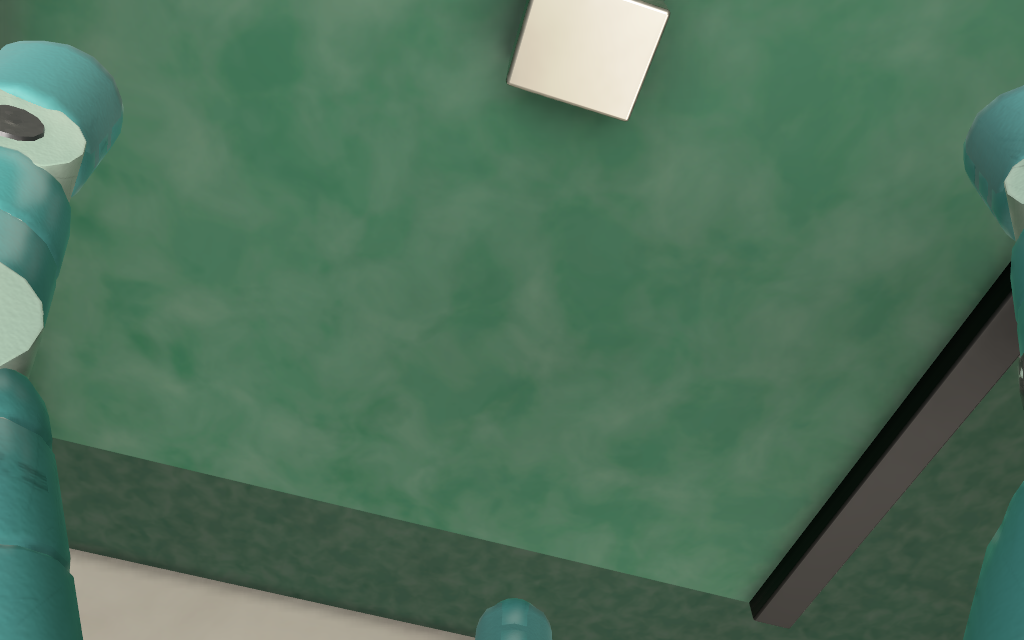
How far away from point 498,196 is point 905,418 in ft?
0.902

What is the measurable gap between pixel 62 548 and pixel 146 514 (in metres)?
1.795

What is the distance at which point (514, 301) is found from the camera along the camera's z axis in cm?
42.4

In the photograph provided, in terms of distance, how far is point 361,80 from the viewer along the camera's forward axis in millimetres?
360

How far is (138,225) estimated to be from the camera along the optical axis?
1.340 feet

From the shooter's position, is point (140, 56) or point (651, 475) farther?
point (651, 475)

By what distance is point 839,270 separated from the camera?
1.326ft

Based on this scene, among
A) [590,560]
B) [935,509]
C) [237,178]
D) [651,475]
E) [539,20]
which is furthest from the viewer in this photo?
[935,509]

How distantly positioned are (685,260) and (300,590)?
161.8 centimetres

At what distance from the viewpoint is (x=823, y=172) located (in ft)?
1.229

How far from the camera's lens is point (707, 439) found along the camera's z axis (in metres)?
0.474

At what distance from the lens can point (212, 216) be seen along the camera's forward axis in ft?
1.324

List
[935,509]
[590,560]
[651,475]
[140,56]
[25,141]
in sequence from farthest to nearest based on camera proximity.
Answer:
[935,509]
[590,560]
[651,475]
[140,56]
[25,141]

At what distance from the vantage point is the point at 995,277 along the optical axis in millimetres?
402

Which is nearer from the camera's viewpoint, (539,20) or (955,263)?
(539,20)

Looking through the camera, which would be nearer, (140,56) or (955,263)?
(140,56)

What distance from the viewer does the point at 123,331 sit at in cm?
44.8

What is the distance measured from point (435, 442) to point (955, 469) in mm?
1351

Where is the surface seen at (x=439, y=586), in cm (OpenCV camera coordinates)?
(-16.7, 61.3, 172.6)

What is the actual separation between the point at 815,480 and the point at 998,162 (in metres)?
0.429

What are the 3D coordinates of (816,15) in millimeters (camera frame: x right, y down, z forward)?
(136, -136, 335)

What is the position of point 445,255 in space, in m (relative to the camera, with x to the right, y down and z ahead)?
(-0.036, -0.035, 0.410)

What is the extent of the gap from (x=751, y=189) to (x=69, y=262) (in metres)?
0.376
